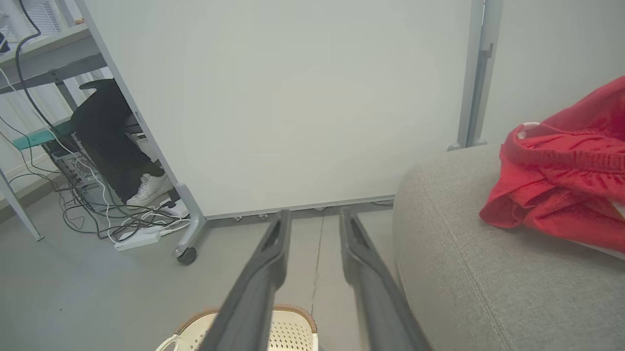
Depth reading at the clothing at 562,185, in meters? A rough figure will do. Tell me briefly. Answer: Maybe 0.22 m.
Depth reading at the basket at 293,308, in meters? A rough figure will do. Tell me briefly. Answer: Maybe 0.48 m.
Depth reading at the spot at 386,177, in meters? A rough figure will do. Tell me briefly. Answer: Maybe 0.84 m.
